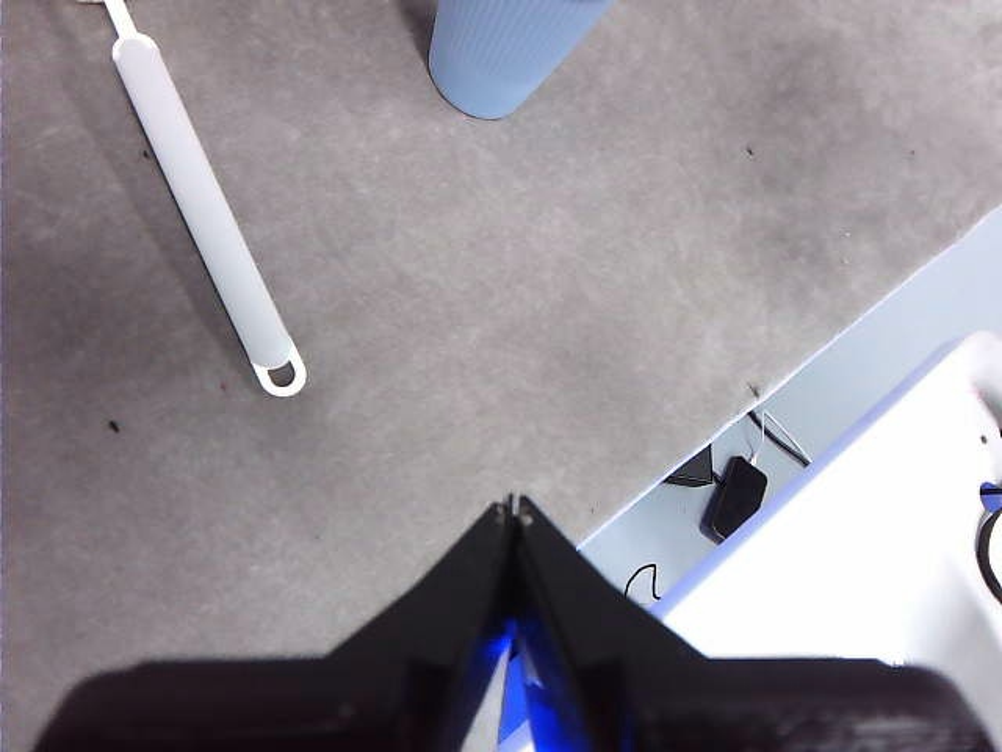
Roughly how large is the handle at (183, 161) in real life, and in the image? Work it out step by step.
Actual size ≈ 16.4 cm
Opposite edges: (126, 36), (291, 393)
Size in pixels = √((291 - 126)² + (393 - 36)²) = 393 px
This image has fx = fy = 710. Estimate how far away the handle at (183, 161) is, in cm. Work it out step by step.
Distance from the camera = focal length · actual size / size in pixels = 710 · 16.4 / 393 = 29.6 cm
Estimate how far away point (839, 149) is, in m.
0.49
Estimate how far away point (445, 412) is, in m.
0.33
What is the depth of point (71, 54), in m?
0.32
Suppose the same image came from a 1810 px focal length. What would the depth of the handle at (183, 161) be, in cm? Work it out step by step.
Distance from the camera = focal length · actual size / size in pixels = 1810 · 16.4 / 393 = 75.5 cm
